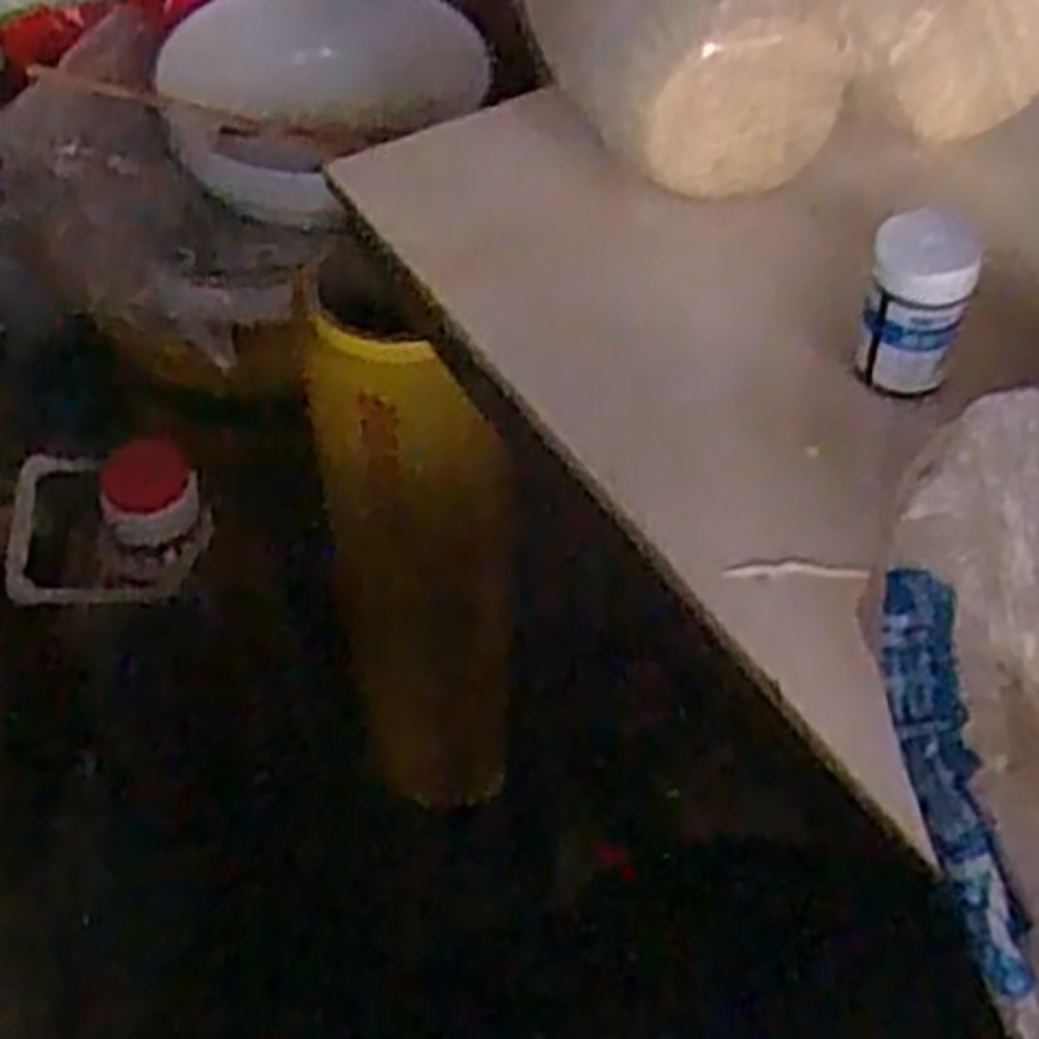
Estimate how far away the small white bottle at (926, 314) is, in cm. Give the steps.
Edge pixels: (936, 208), (902, 398)
Actual size ≈ 6.2 cm
Apparent size = √((936 - 902)² + (398 - 208)²) = 193 px
Focal length ≈ 1450 px
Distance = focal length × actual size / apparent size = 1450 × 6.2 / 193 = 46.6 cm
